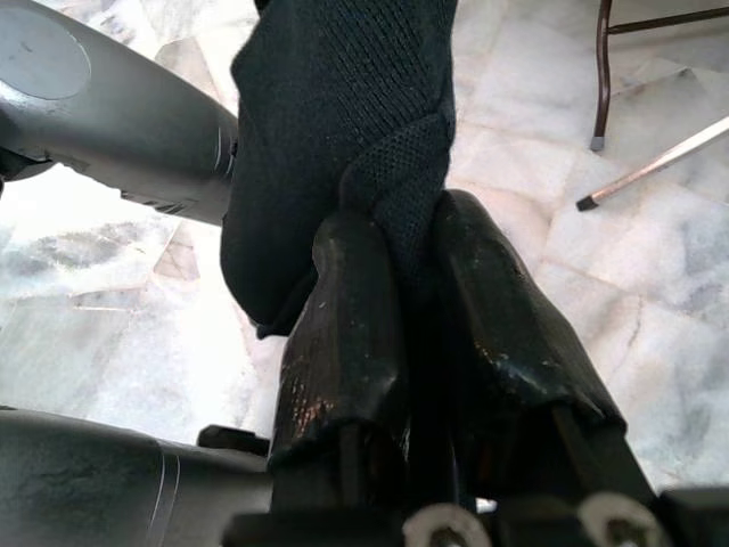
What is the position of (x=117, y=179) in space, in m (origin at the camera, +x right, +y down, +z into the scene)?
(-0.156, -0.055, 0.289)

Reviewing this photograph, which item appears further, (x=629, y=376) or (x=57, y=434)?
(x=629, y=376)

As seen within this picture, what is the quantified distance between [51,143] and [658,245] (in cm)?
99.6

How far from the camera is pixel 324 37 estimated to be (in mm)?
78

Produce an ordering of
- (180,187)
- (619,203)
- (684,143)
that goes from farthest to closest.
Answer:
(619,203) → (684,143) → (180,187)

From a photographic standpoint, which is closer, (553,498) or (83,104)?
(553,498)

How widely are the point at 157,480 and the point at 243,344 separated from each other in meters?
0.61

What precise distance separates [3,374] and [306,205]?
1040 mm

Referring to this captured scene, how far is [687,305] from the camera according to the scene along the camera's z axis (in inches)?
33.92

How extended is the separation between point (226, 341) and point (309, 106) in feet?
2.77

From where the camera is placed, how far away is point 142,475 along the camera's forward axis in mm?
263

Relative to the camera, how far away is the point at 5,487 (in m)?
0.21

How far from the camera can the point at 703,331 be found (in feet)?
2.77

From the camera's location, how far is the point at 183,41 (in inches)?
44.79

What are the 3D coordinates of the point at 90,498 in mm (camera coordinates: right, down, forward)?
(-141, 118, 234)

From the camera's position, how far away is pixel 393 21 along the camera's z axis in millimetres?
72

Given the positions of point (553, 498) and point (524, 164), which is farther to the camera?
point (524, 164)

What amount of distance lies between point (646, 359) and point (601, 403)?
90.2 centimetres

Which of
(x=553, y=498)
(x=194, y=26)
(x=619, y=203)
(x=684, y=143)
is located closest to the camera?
(x=553, y=498)

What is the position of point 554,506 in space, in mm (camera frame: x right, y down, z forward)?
(26, 32, 62)

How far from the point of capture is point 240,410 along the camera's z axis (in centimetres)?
82.9

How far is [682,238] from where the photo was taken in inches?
35.79

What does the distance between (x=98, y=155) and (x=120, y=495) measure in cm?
18.9
